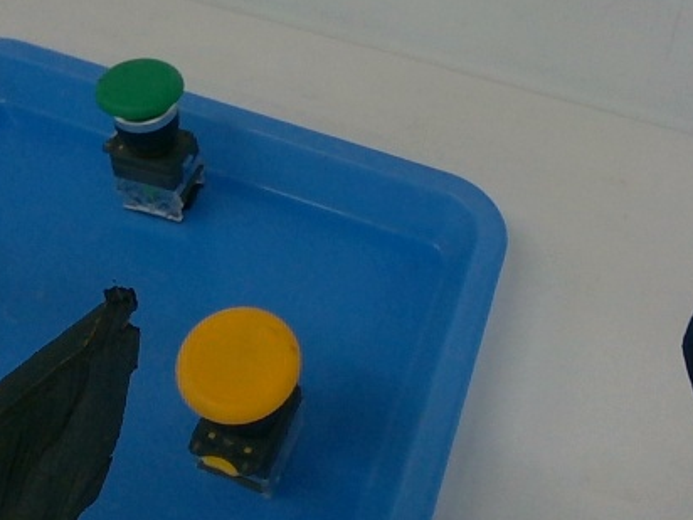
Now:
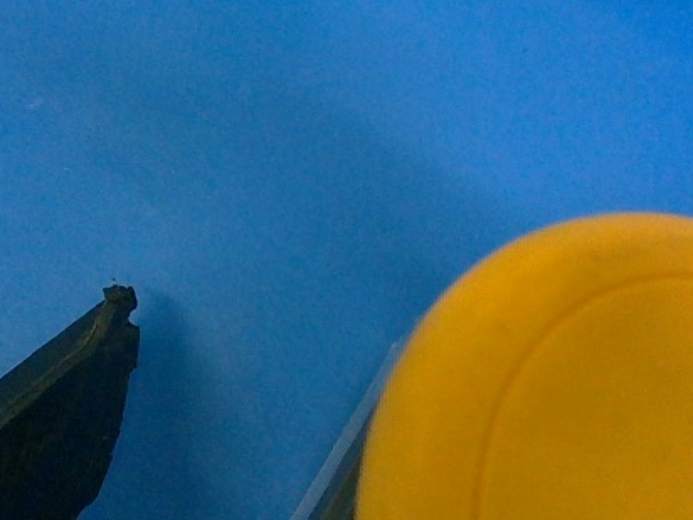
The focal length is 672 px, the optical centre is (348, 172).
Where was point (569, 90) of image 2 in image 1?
[311, 279]
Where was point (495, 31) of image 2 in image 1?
[276, 261]
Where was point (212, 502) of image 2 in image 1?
[175, 464]
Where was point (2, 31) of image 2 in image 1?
[67, 306]
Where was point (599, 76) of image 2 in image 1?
[325, 270]
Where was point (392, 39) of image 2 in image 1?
[231, 274]
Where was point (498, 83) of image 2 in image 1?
[279, 283]
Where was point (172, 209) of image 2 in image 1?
[146, 362]
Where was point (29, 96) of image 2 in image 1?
hidden
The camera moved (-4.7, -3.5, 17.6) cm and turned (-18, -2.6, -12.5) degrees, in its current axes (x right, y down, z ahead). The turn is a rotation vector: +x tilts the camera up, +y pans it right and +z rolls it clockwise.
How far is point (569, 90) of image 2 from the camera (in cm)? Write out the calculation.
Match in image 1: (311, 279)
Lens distortion: small
Without the rotation = (311, 279) rotated by (18, 2.6, 12.5) degrees = (342, 61)
Parallax in x = 342 − 569 = -227 px
Pixels from centre = 342 − 348 = -6 px
Depth = (focal length × move right − pixels from centre × move ahead) / parallax = (672 × (-4.7) − (-6) × 17.6) / (-227) = (-3158.4 − (-105.6)) / (-227) = -3052.8 / (-227) = 13.4 cm
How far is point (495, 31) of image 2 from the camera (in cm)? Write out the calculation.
Match in image 1: (276, 261)
Lens distortion: small
Without the rotation = (276, 261) rotated by (18, 2.6, 12.5) degrees = (312, 35)
Parallax in x = 312 − 495 = -183 px
Pixels from centre = 312 − 348 = -36 px
Depth = (focal length × move right − pixels from centre × move ahead) / parallax = (672 × (-4.7) − (-36) × 17.6) / (-183) = (-3158.4 − (-633.6)) / (-183) = -2524.8 / (-183) = 13.8 cm
